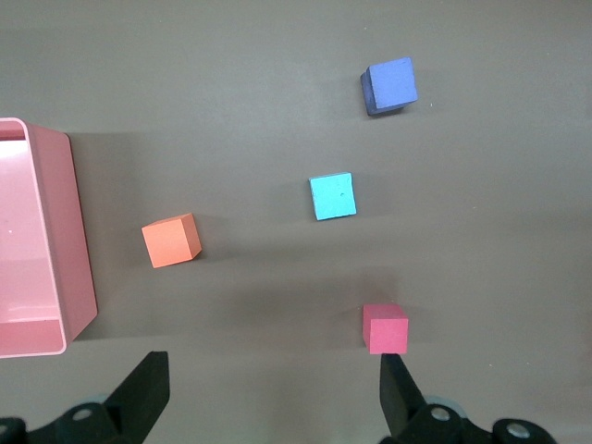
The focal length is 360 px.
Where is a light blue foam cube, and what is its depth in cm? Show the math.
Pixel: (334, 201)
Edge pixels: (329, 174), (336, 216)
Size in the image = √((336 - 329)² + (216 - 174)²) = 43 px
Real size ≈ 6.1 cm
Depth = focal length × real size / size in the image = 360 × 6.1 / 43 = 51.1 cm
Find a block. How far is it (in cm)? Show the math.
Pixel: (171, 240)
Edge pixels: (147, 247), (197, 235)
Size in the image = √((197 - 147)² + (247 - 235)²) = 51 px
Real size ≈ 7.6 cm
Depth = focal length × real size / size in the image = 360 × 7.6 / 51 = 53.6 cm
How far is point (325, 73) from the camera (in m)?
0.542
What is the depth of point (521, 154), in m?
0.568
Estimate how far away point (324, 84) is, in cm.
54.5
